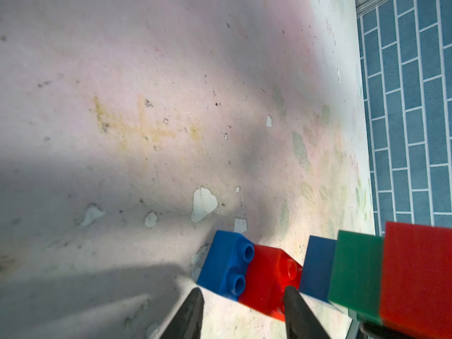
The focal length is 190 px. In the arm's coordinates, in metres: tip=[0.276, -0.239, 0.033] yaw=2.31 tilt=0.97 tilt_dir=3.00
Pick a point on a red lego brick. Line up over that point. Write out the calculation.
Red lego brick: at (273, 272)
Spot straight below the gripper: (237, 286)
Error right in the picture ~ 0.013 m
Error up in the picture ~ 0.006 m
Picture right, in the arm's axes = (cos(yaw), sin(yaw)) = (cos(2.31), sin(2.31)) = (-0.674, 0.739)
Picture up, in the arm's axes = (-sin(yaw), cos(yaw)) = (-0.739, -0.674)
Move = error right * picture right + error up * picture up = 0.013 * (-0.674, 0.739) + 0.006 * (-0.739, -0.674) = (-0.013, 0.006) m
Goal = tip + move = (0.276, -0.239) + (-0.013, 0.006) = (0.263, -0.233) m
Distance to move = sqrt((-0.013)**2 + 0.006**2) = 0.014 m
Lined up already (within 0.02 m)? 0.014 < 0.02, so yes
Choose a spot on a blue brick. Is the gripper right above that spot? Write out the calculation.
Blue brick: at (230, 256)
Spot straight below the gripper: (237, 286)
Error right in the picture ~ -0.001 m
Error up in the picture ~ 0.013 m
Picture right, in the arm's axes = (cos(yaw), sin(yaw)) = (cos(2.31), sin(2.31)) = (-0.674, 0.739)
Picture up, in the arm's axes = (-sin(yaw), cos(yaw)) = (-0.739, -0.674)
Move = error right * picture right + error up * picture up = -0.001 * (-0.674, 0.739) + 0.013 * (-0.739, -0.674) = (-0.009, -0.010) m
Goal = tip + move = (0.276, -0.239) + (-0.009, -0.010) = (0.267, -0.249) m
Distance to move = sqrt((-0.009)**2 + (-0.010)**2) = 0.013 m
Lined up (within 0.02 m)? 0.013 < 0.02, so yes
